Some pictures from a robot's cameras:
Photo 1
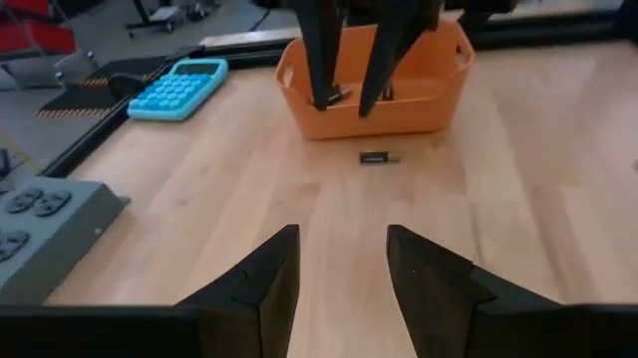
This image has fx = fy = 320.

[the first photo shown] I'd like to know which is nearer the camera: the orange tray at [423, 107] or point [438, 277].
point [438, 277]

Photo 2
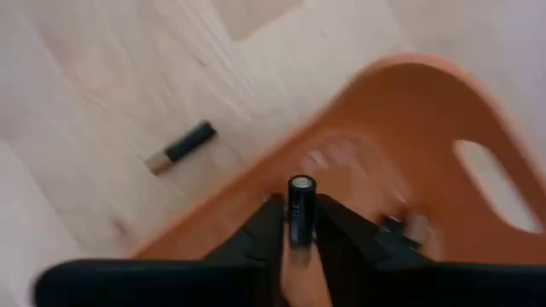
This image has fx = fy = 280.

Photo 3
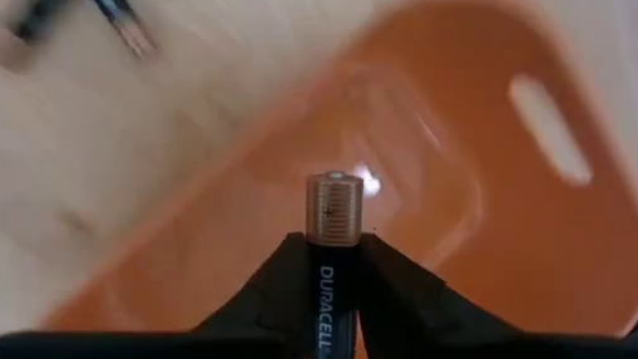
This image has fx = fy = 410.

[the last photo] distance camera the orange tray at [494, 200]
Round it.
approx. 8 in

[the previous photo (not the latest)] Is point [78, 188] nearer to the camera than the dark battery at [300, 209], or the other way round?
the dark battery at [300, 209]

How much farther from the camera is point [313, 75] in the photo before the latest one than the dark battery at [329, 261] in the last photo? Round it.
3 in

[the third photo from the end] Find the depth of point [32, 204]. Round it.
approx. 13 in

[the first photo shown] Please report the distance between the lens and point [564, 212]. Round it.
approx. 10 in

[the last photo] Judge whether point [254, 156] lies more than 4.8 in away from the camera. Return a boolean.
true

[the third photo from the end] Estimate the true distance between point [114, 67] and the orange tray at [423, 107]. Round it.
approx. 153 in

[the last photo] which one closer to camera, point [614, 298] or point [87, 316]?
point [614, 298]

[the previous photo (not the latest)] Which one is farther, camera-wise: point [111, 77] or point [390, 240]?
point [111, 77]

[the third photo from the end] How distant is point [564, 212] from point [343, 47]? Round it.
approx. 12 in

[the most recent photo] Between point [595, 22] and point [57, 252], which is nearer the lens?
point [57, 252]

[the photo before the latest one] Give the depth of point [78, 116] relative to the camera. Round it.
approx. 6 in

